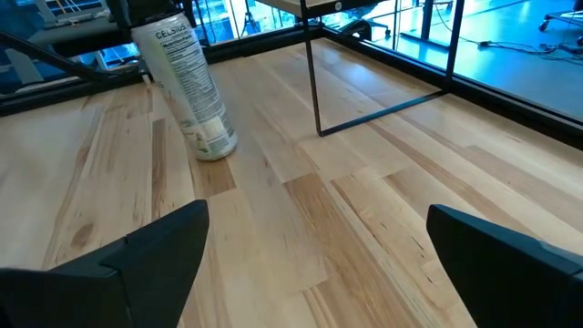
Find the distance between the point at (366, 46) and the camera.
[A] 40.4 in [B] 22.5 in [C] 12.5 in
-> B
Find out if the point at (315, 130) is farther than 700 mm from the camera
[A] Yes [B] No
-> B
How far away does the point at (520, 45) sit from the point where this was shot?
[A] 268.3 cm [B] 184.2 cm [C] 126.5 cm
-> A
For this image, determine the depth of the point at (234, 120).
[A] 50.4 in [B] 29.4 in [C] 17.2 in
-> C
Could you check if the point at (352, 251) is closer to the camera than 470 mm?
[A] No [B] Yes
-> B
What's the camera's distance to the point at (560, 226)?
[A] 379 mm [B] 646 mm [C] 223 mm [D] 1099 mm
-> C
